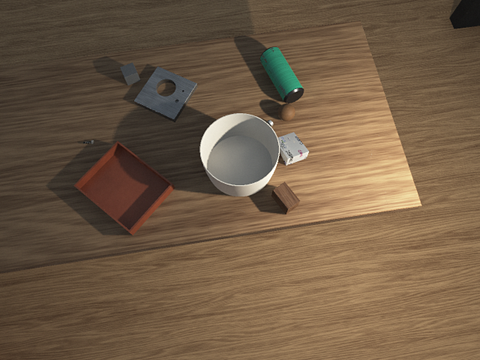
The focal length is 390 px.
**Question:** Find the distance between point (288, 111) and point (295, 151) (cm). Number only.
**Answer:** 9.6

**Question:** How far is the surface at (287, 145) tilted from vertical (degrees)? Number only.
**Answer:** 62

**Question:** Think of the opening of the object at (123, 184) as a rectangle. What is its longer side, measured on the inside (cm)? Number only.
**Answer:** 15.7

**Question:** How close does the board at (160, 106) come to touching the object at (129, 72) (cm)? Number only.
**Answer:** 2.3

